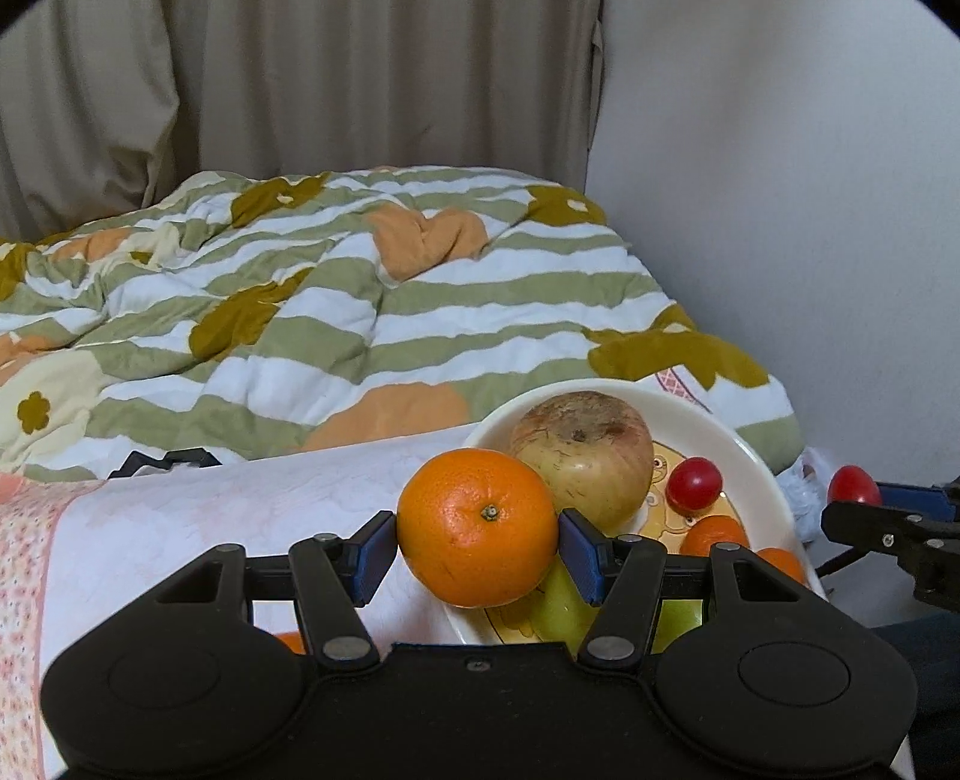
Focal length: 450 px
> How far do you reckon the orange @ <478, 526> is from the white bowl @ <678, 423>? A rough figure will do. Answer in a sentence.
That's roughly 18 cm.
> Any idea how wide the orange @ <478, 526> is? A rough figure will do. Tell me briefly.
5 cm wide.
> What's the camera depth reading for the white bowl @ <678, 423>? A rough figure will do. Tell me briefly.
26 cm.
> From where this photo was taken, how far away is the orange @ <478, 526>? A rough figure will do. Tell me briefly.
13 cm from the camera.
